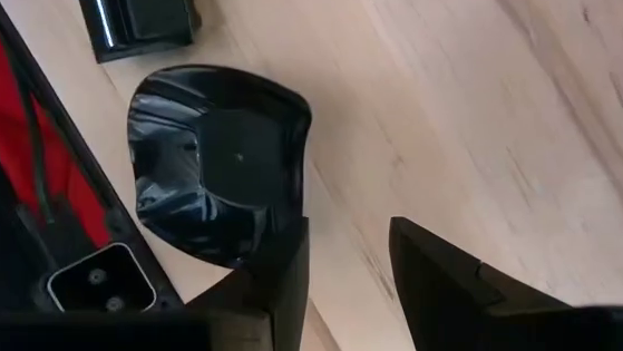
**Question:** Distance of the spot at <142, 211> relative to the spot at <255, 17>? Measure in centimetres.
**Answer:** 9.6 cm.

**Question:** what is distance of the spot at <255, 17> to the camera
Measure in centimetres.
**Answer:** 14.1 cm.

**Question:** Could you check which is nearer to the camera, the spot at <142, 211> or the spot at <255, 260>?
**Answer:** The spot at <255, 260>.

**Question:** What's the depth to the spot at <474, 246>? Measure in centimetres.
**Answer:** 13.0 cm.

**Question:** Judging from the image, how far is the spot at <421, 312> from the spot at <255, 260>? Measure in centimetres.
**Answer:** 3.9 cm.

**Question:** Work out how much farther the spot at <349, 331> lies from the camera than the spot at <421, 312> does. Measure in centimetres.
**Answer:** 9.4 cm.

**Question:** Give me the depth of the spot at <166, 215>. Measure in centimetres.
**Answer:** 15.6 cm.

